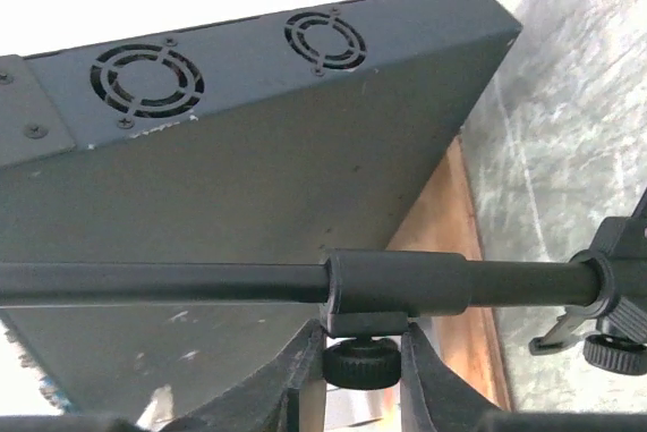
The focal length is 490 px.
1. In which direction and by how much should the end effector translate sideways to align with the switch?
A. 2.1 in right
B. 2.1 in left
B
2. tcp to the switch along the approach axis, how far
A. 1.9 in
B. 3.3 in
B
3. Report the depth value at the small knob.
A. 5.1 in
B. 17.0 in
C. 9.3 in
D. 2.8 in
A
